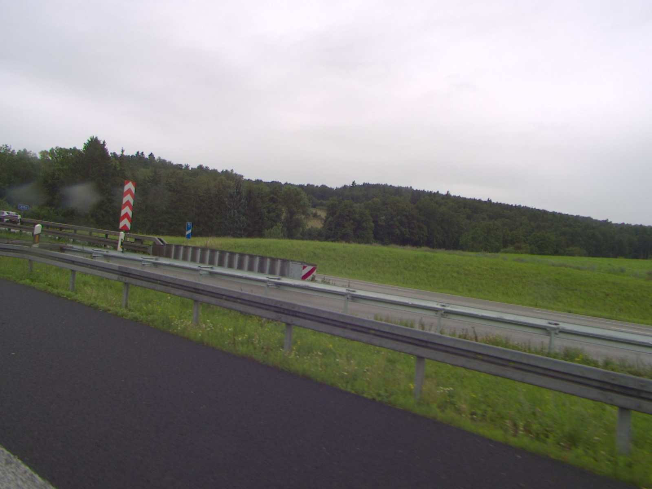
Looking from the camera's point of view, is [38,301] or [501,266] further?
[501,266]

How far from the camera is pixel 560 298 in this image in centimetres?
2604

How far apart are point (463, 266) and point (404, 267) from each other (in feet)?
14.8

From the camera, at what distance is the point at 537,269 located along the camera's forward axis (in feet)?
101

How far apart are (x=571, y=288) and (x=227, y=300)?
27729mm

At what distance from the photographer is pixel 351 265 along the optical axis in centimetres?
3326

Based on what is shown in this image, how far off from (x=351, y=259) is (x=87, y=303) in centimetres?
2724

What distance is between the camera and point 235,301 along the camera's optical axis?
640 centimetres

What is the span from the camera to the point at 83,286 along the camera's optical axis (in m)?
9.19

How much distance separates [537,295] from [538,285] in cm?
178

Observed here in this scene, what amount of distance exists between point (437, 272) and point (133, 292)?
25.1 metres

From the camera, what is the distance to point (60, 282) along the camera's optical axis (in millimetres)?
9355

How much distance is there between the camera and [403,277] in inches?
1193

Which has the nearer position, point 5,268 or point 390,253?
point 5,268

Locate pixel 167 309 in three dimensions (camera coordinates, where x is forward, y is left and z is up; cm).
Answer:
(743, 296, -117)

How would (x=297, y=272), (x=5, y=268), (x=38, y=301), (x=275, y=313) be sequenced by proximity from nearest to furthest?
(x=275, y=313) → (x=38, y=301) → (x=5, y=268) → (x=297, y=272)

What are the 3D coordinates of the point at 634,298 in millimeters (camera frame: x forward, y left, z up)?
(25616, -19511, -3302)

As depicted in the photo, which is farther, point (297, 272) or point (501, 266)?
point (501, 266)

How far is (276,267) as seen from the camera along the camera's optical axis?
1621 cm

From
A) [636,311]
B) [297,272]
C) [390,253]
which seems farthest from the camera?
[390,253]

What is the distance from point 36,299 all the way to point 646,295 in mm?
31778

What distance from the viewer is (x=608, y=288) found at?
26.9 m

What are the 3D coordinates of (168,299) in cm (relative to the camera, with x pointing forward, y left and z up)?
(874, 345, -116)
